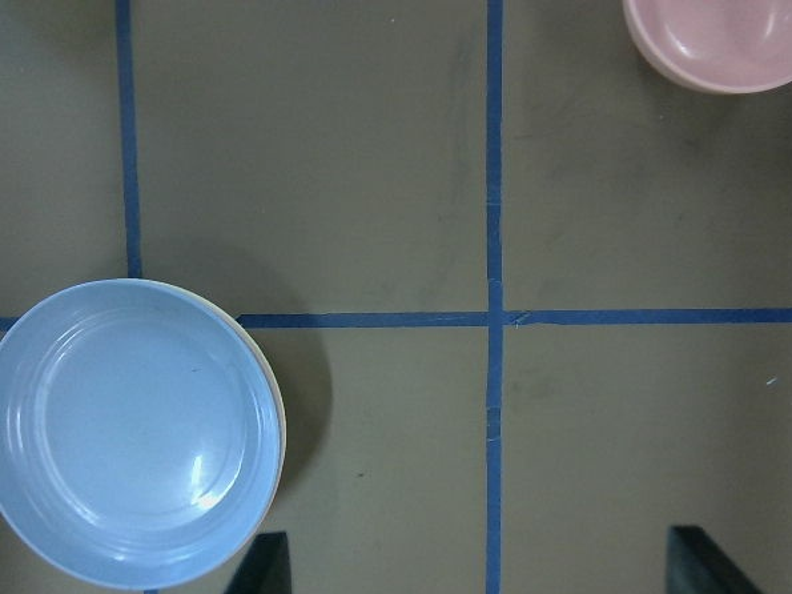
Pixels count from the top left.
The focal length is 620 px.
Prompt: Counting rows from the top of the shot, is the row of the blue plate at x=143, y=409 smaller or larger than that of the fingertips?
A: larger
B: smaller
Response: B

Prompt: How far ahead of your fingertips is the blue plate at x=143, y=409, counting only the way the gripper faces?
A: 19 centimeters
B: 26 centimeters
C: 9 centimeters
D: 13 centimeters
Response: B

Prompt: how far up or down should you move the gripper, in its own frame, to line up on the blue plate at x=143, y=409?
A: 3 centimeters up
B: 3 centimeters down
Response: B

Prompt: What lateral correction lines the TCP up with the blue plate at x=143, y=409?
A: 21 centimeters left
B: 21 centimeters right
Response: A

